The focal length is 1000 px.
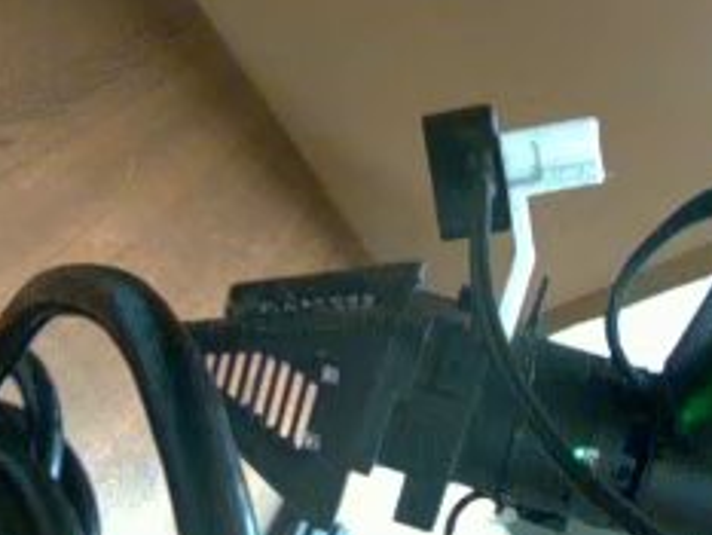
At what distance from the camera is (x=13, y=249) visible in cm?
59.7

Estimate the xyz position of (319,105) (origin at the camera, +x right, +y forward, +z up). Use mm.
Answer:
(-38, 972, 154)

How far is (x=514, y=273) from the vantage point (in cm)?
33.2

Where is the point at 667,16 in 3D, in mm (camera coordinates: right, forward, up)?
(253, 860, 204)

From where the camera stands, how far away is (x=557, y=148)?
318 mm

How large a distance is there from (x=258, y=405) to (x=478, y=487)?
0.257 ft

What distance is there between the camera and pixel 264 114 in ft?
3.20

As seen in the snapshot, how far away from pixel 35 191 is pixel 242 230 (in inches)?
9.02

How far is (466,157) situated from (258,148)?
627mm

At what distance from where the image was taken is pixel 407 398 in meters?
0.29

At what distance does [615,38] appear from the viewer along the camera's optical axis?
0.88 m

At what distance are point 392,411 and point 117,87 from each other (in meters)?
0.55

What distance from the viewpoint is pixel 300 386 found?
0.30 m

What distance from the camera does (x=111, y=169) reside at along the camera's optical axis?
2.355 feet

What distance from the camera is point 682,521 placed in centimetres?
31.7

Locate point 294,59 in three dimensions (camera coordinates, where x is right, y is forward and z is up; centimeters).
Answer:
(-6.1, 96.0, 19.5)
